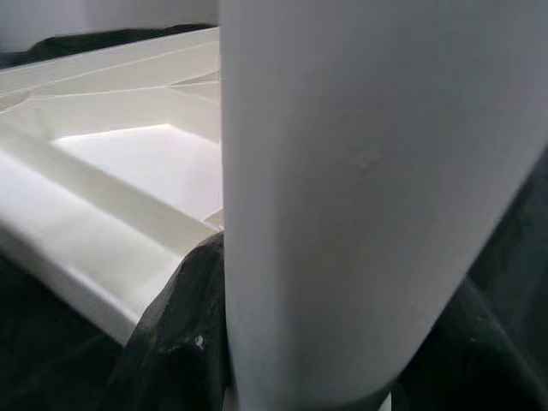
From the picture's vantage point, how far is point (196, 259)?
0.067 meters

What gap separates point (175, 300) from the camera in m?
0.061

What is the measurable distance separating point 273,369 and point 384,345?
0.019 m

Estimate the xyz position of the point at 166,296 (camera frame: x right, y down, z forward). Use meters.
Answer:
(-0.019, 0.017, 0.062)

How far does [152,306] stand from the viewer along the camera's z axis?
0.205 feet

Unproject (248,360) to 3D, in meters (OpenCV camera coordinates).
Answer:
(-0.004, 0.028, 0.062)

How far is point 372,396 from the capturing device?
0.200ft

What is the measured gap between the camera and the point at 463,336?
0.055 m

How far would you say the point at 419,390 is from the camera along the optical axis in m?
0.059

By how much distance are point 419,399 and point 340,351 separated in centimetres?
1.8

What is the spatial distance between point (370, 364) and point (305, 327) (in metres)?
0.013

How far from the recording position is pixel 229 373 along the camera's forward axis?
0.065 meters

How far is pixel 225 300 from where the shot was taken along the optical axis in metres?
0.062

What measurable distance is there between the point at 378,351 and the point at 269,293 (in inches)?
0.79

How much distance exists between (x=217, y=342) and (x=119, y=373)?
1.6 cm

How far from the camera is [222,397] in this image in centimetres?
6.2

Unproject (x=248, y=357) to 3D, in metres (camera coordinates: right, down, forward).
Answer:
(-0.004, 0.028, 0.062)
